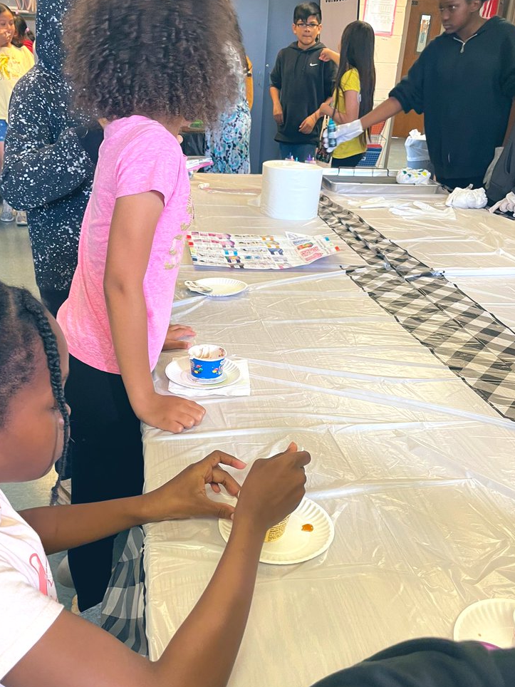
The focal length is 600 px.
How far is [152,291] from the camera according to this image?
3.33 feet

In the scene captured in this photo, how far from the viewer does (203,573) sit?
64 cm

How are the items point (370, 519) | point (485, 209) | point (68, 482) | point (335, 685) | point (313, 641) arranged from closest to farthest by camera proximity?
point (335, 685) < point (313, 641) < point (370, 519) < point (68, 482) < point (485, 209)

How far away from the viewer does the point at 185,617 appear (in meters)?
0.58

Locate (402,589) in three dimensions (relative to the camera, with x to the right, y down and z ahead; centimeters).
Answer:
(16, 26, 63)

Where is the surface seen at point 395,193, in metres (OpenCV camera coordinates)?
(0.57, -0.62, 2.52)

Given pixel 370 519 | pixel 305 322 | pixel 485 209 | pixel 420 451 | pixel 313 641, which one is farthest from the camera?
pixel 485 209

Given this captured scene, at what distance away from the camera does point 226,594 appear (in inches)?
22.1

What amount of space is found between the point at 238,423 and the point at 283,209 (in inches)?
51.0

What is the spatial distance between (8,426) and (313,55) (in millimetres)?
4344

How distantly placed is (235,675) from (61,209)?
120cm

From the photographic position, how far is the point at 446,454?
87 cm

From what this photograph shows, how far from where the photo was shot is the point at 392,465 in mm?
843

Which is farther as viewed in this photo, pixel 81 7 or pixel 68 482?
pixel 68 482

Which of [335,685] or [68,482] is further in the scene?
[68,482]

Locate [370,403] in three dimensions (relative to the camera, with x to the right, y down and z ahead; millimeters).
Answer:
(190, 102, 1008)

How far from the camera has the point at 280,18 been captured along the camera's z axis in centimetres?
548

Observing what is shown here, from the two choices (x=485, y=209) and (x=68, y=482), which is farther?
(x=485, y=209)

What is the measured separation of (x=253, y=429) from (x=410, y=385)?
0.32 meters

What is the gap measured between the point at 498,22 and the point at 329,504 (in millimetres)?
2482

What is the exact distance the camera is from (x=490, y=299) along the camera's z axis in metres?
1.48

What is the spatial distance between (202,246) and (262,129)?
171 inches

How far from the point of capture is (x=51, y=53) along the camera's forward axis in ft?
4.43
